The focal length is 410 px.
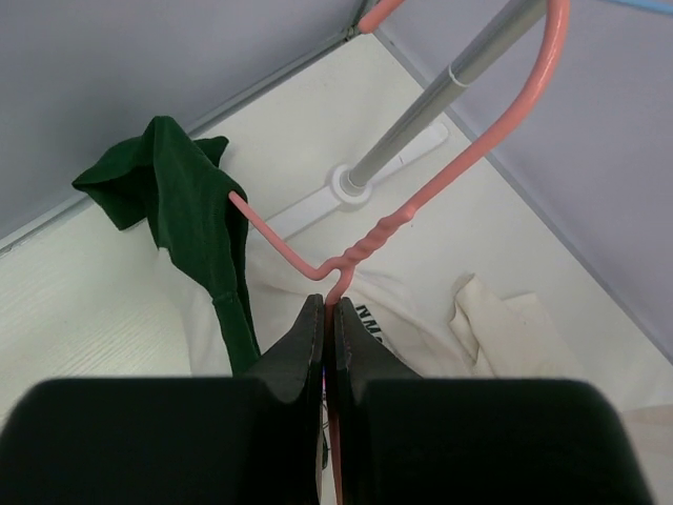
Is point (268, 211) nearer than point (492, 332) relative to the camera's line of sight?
Yes

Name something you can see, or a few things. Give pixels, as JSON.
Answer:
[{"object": "pink wire hanger", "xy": [400, 223]}, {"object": "green t-shirt", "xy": [179, 189]}]

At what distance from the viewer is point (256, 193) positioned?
0.510m

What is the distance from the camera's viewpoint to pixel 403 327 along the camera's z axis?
52.5 centimetres

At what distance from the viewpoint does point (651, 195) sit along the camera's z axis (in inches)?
20.85

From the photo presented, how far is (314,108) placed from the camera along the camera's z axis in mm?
569

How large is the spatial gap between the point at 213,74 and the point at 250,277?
9.91 inches

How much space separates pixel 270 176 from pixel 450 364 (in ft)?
1.101

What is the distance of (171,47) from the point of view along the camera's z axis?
0.408 metres

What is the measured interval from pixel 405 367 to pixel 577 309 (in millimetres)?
646

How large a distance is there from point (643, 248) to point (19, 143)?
2.515 feet

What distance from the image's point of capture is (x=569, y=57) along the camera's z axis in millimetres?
491

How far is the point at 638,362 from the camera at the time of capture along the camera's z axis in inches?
25.00

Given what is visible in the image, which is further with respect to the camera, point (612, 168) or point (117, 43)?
point (612, 168)

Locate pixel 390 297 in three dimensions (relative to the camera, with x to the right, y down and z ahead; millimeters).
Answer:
(68, 53, 530)

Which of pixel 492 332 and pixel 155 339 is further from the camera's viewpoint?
pixel 492 332

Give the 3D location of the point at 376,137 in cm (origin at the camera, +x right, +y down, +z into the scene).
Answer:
(5.6, -17.0, 58.7)

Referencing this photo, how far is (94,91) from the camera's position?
37.9 cm
